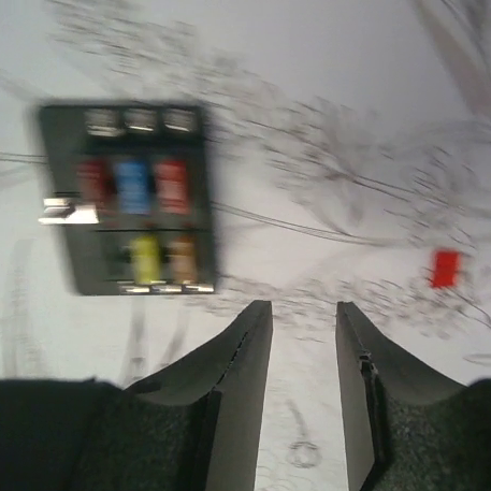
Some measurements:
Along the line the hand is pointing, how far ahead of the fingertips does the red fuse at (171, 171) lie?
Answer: Looks like 4 cm.
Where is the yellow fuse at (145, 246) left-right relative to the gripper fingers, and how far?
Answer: It's 6 cm to the left.
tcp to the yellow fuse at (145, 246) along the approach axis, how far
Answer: Approximately 3 cm.
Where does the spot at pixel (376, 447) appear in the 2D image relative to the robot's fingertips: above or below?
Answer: The spot at pixel (376, 447) appears below the robot's fingertips in the 2D image.
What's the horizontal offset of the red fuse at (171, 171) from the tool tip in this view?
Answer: 5 cm to the left, more or less.
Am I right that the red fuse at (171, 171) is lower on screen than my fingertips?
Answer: No.
